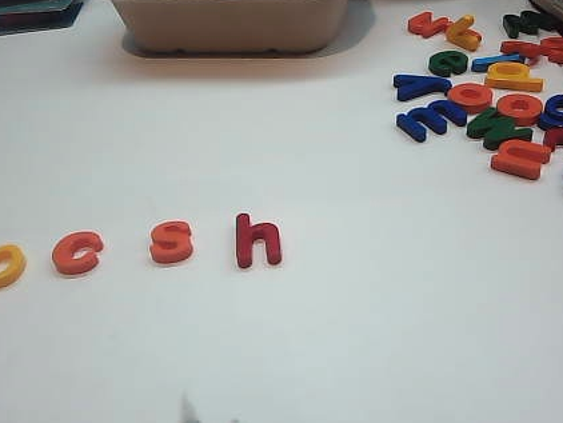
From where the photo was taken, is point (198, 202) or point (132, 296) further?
point (198, 202)

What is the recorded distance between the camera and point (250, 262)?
0.274 meters

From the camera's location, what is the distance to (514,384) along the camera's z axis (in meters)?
0.218

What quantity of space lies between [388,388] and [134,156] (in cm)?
20.4

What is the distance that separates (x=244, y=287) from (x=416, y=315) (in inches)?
2.90

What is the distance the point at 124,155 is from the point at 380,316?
185mm

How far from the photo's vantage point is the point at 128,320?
0.844ft

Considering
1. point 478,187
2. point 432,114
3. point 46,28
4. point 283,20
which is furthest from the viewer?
point 46,28

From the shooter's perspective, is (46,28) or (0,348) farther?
(46,28)

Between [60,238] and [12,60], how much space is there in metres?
0.230

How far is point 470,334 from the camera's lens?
23.5cm

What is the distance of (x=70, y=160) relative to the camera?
35.5 centimetres

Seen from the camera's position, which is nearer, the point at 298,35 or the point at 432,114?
the point at 432,114

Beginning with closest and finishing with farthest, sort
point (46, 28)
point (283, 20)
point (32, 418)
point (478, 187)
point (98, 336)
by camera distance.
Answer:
point (32, 418)
point (98, 336)
point (478, 187)
point (283, 20)
point (46, 28)

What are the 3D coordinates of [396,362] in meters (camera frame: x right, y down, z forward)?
(0.043, 0.056, 0.229)

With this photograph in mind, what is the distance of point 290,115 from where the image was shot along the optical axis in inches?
14.41

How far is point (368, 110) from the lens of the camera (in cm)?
36.2

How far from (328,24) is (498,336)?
0.828 feet

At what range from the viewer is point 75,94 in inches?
16.36

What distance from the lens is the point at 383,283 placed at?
0.850 feet

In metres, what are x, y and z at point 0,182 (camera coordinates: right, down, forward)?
(-0.161, -0.017, 0.345)

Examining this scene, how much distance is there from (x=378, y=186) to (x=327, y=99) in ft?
0.298

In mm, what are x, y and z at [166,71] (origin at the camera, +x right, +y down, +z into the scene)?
(-82, -99, 427)
